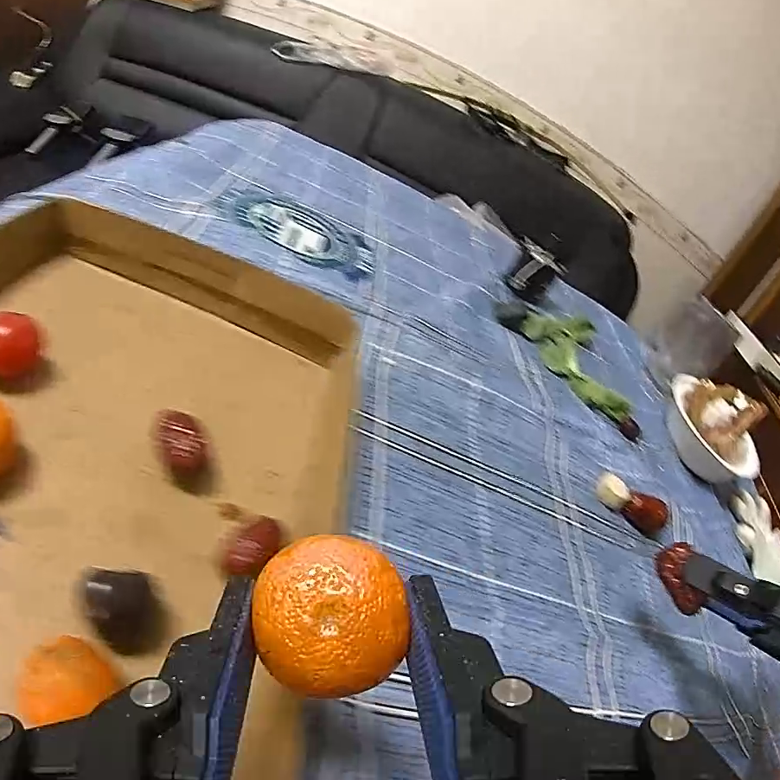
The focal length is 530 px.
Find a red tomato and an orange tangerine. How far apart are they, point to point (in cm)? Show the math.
Red tomato: at (9, 342), depth ≈ 19.3 cm
Orange tangerine: at (331, 615), depth ≈ 10.2 cm
Difference across the image ≈ 15.7 cm
Depth difference = 19.3 - 10.2 = 9.1 cm
Distance = √(difference across the image² + depth difference²) = √(15.7² + 9.1²) = 18.1 cm
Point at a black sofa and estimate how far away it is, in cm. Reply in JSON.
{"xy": [334, 120], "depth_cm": 118.4}
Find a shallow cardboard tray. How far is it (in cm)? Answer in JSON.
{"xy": [195, 284], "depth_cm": 29.9}
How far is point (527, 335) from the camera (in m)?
0.51
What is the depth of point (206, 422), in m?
0.25
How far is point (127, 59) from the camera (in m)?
1.12
